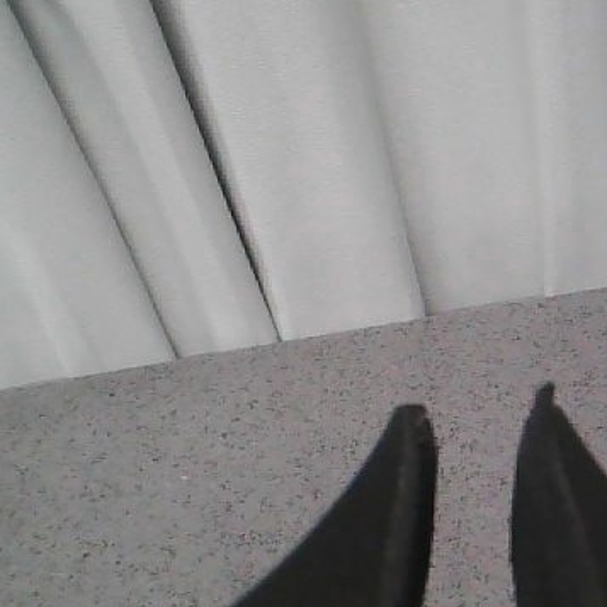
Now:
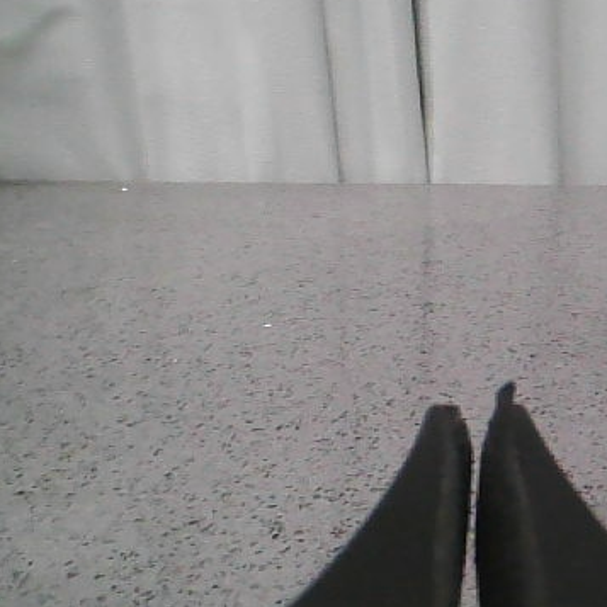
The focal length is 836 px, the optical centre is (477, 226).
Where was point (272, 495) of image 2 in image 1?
out of view
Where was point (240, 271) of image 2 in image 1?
out of view
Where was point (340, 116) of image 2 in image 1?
[159, 290]
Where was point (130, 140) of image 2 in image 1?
out of view
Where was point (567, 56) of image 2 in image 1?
[408, 176]
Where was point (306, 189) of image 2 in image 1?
[139, 383]
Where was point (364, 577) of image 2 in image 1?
on the gripper
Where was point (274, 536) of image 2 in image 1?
out of view
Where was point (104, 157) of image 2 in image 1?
out of view
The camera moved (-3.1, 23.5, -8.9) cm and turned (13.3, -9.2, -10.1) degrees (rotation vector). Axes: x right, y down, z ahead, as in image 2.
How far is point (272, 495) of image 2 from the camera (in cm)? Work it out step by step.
In image 1: out of view, so can't triangulate
Depth by eye: about 29.0 cm
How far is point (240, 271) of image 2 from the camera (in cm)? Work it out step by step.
In image 1: out of view, so can't triangulate
Depth by eye: about 49.4 cm
